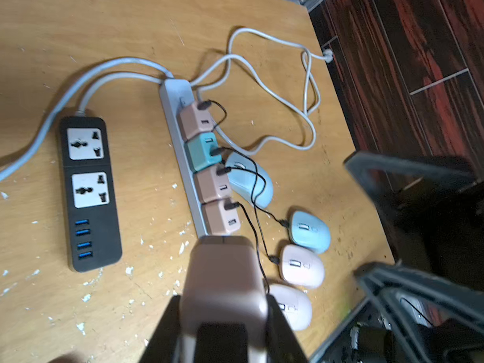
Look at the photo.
the teal charger near (204,144) width (centimetres):
4.2
camera range to the teal charger near (204,144) (centimetres):
34.7
camera-to-black power strip near (85,153) distance (centimetres):
29.9
